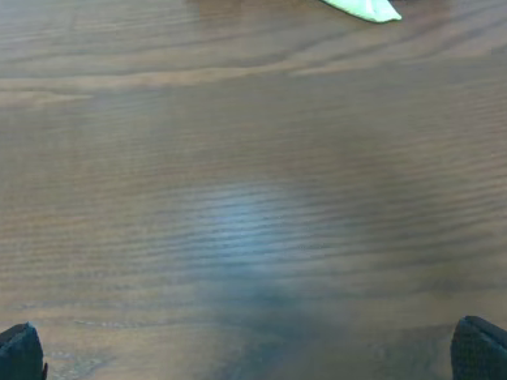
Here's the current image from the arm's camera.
For pointing at the lime-green cloth @ (355, 0), the required shift in the wrist image is up.
The TCP must translate sideways to align with the lime-green cloth @ (355, 0), by 0.087 m right.
To be level with the lime-green cloth @ (355, 0), the gripper must still advance 0.281 m.
